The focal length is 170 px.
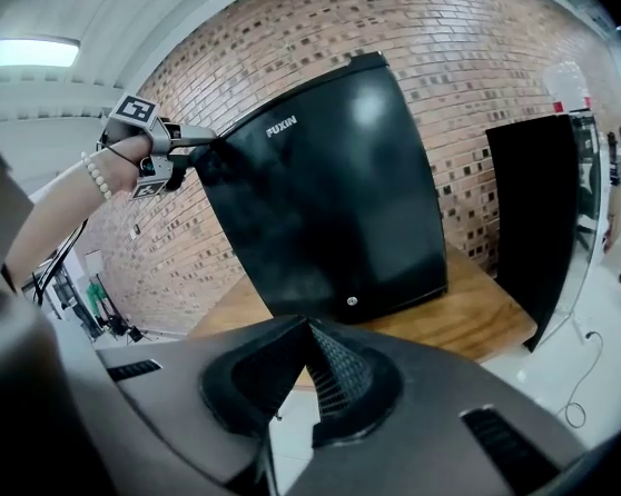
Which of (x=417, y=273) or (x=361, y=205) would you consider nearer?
(x=361, y=205)

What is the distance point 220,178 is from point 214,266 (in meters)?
1.052

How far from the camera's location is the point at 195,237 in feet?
3.512

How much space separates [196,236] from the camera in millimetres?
1064

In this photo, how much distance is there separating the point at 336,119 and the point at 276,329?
276 mm

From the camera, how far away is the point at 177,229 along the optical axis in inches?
42.43

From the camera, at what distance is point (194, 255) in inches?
44.99

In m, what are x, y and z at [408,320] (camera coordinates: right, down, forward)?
(0.205, 0.156, 0.314)

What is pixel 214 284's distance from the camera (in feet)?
4.022

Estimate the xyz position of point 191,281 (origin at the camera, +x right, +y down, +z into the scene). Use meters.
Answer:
(-1.023, 0.312, 1.280)

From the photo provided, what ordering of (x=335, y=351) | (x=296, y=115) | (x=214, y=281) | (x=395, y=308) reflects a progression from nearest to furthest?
(x=335, y=351) < (x=296, y=115) < (x=395, y=308) < (x=214, y=281)

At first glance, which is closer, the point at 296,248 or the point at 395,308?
the point at 296,248

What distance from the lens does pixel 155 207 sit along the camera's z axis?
1.040 m

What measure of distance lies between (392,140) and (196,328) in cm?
87.6

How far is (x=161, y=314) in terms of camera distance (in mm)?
1723

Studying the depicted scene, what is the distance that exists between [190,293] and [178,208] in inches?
31.43

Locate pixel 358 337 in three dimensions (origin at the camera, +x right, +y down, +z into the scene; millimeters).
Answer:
(24, 46, 80)

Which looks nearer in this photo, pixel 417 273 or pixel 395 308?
pixel 417 273

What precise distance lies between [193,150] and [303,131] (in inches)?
9.22

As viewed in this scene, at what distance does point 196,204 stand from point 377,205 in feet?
3.710

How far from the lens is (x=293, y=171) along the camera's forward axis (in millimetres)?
254

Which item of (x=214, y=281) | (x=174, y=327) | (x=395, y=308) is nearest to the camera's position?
(x=395, y=308)

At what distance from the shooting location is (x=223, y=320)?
1.955 ft
